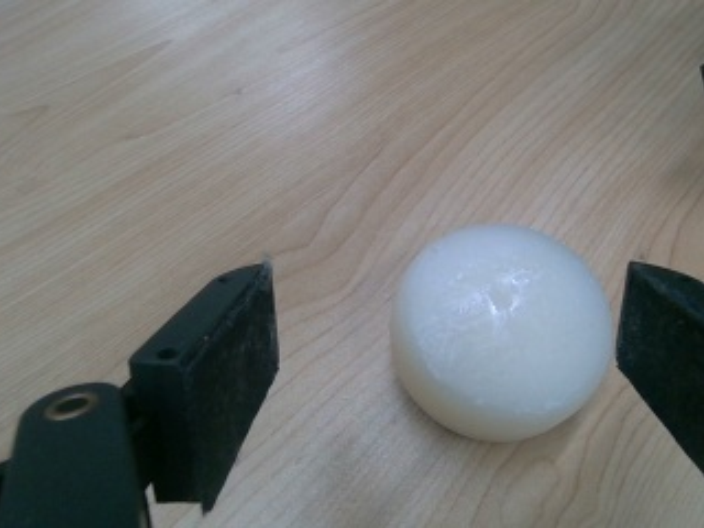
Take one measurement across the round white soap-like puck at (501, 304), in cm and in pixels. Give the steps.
Physical size ≈ 6.4 cm
Edges: (501, 225), (501, 441)
Size in the image = 441 − 225 = 216 px
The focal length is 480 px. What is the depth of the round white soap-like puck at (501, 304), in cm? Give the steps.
Distance = focal length × physical size ÷ size in the image = 480 × 6.4 ÷ 216 = 14.2 cm
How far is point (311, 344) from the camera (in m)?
0.170
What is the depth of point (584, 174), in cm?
20.8
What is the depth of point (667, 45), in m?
0.254
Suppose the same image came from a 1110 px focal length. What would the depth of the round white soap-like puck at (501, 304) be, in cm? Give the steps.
Distance = focal length × physical size ÷ size in the image = 1110 × 6.4 ÷ 216 = 32.9 cm
